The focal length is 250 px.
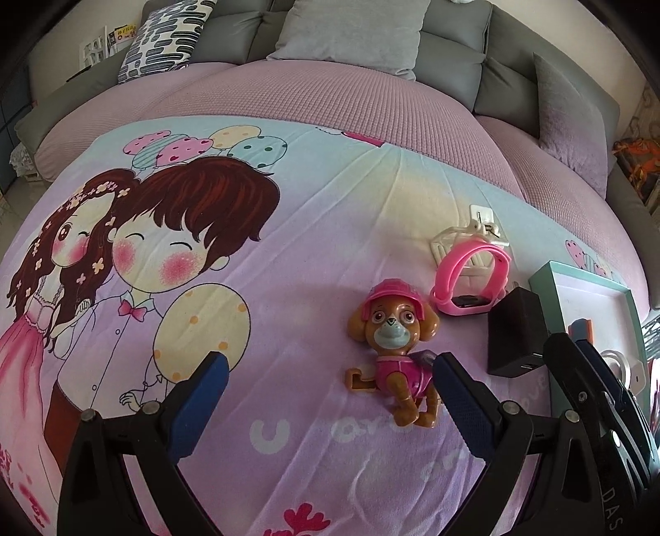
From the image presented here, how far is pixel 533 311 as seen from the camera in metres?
0.13

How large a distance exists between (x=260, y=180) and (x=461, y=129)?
0.39 meters

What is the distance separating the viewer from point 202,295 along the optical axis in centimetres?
14.1

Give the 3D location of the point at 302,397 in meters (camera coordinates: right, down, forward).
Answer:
(-0.013, 0.059, 0.123)

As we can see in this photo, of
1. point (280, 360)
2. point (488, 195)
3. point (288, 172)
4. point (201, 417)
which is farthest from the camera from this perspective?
point (488, 195)

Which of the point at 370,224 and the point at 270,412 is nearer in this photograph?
the point at 270,412

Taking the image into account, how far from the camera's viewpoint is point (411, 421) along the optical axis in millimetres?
108

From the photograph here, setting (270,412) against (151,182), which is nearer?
(270,412)

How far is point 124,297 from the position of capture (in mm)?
133

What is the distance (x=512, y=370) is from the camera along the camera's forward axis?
126 millimetres

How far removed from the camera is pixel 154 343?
0.407 ft

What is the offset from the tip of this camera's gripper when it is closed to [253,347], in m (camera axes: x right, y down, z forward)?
(-0.041, 0.000, 0.002)

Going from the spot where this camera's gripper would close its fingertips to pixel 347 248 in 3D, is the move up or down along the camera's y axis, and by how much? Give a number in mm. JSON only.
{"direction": "up", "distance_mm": 59}

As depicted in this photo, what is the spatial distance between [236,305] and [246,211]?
0.241ft

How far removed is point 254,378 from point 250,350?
0.02 meters

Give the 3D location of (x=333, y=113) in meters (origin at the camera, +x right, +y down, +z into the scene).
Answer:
(0.007, -0.241, 0.299)

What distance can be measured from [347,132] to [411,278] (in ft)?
0.69

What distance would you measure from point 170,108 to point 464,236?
48.9cm

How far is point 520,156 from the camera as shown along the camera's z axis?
40.1 cm

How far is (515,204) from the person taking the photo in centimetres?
24.4

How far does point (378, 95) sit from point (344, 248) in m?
0.37

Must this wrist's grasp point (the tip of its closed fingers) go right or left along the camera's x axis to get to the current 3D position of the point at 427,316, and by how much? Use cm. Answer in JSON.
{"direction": "right", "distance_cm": 5.2}

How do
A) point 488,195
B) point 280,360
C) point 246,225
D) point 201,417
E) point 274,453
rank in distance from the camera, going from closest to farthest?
point 201,417, point 274,453, point 280,360, point 246,225, point 488,195

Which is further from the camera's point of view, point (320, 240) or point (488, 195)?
point (488, 195)

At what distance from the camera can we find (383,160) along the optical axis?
231 mm

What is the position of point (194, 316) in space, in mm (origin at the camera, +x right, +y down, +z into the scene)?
(-80, 19, 136)

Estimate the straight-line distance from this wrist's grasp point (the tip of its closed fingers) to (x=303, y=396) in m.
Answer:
0.03
